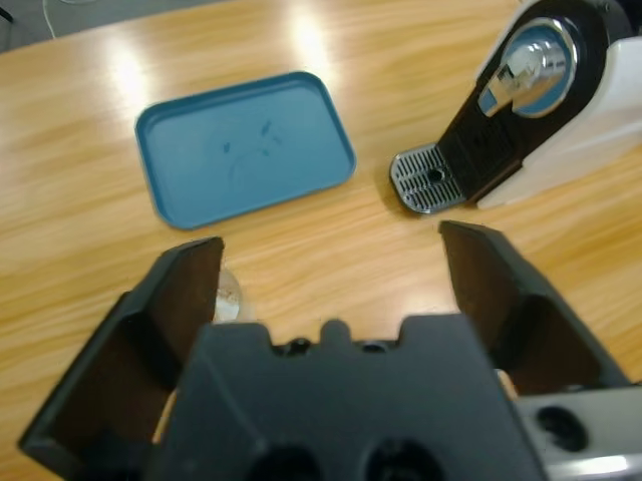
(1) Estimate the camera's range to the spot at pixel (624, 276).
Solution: 36.8 cm.
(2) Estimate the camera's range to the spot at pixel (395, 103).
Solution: 40.4 cm.
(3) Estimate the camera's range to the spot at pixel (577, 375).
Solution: 6.4 cm.
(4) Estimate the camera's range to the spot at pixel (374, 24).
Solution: 43.8 cm.
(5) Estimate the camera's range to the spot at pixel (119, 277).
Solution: 31.5 cm.
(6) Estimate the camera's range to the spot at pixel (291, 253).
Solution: 33.8 cm.
